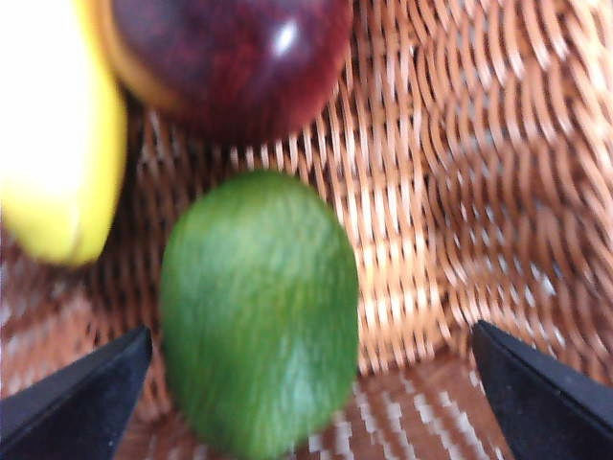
Estimate how far from the lens the avocado located at (259,311) is.
A: 20 cm
B: 38 cm
C: 6 cm
D: 11 cm
-> D
Pixel (99,320) and the dark maroon fruit located at (231,57): which of them is farther from the lens?
A: the dark maroon fruit located at (231,57)
B: pixel (99,320)
-> B
How far apart are the avocado located at (259,311) and pixel (13,239) in real space, point to point?
A: 5 cm
B: 14 cm
C: 8 cm
-> C
need distance the yellow fruit located at (57,143) to the dark maroon fruit located at (231,57)
A: 6 cm
B: 9 cm
C: 14 cm
D: 21 cm
-> A
The yellow fruit located at (57,143) is how far from the camera?
A: 12 cm
B: 5 cm
C: 19 cm
D: 7 cm
-> A
Need depth of pixel (286,422) from the camera.
A: 5 cm
B: 11 cm
C: 25 cm
-> B
So how far away from us is pixel (168,260) in this picture?
A: 12 cm
B: 20 cm
-> A
Would you say pixel (13,239) sits under 6 cm away from the camera?
A: Yes
B: No
-> B
